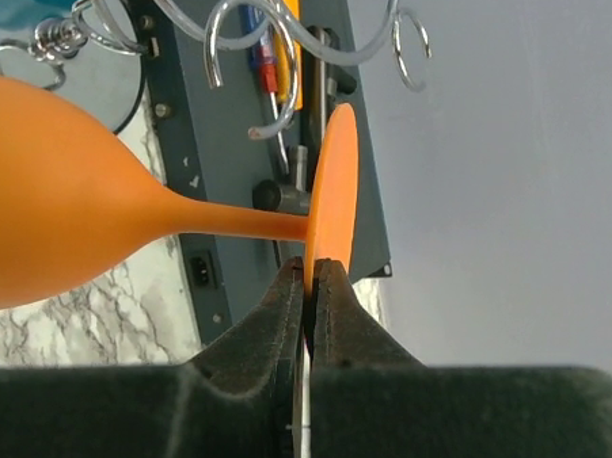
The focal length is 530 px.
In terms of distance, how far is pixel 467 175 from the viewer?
0.637 metres

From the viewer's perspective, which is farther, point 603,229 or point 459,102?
point 459,102

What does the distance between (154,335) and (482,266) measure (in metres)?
0.408

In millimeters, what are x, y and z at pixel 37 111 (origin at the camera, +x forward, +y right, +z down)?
(158, -79, -35)

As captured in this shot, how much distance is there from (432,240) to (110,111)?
43.6 cm

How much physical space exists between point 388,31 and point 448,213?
0.435 metres

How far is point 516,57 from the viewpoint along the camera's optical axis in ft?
1.894

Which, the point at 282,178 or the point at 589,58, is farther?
the point at 589,58

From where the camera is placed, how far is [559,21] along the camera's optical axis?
54.6 cm

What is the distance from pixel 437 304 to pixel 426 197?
143mm

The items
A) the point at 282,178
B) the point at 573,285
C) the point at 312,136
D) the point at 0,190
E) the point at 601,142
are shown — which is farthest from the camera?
the point at 573,285

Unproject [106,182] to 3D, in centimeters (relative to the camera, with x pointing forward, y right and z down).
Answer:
(15.8, -5.8, -1.4)

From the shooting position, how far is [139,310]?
16.27 inches

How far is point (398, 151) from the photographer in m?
0.679

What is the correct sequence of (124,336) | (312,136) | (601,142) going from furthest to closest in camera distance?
1. (601,142)
2. (312,136)
3. (124,336)

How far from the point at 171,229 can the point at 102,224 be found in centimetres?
2.0

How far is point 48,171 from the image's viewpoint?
0.495ft

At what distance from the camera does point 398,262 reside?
0.712 meters

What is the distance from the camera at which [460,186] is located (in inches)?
25.38

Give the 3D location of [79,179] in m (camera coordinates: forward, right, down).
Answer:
(0.154, -0.064, -0.014)

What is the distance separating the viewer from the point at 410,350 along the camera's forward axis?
0.733 m

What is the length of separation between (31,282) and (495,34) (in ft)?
1.867

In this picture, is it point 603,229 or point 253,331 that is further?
point 603,229
